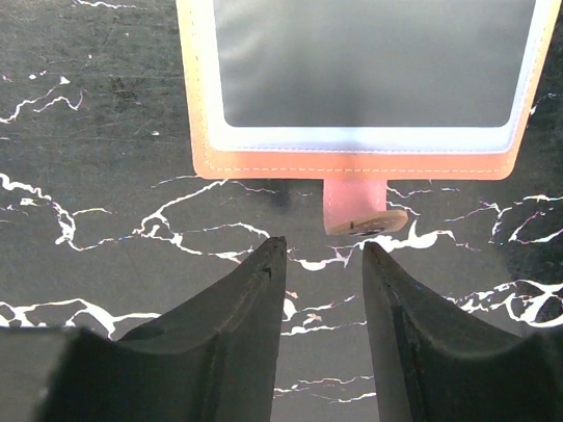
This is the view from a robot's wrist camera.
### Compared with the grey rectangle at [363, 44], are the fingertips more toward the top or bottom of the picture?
Bottom

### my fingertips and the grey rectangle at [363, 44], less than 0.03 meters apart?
No

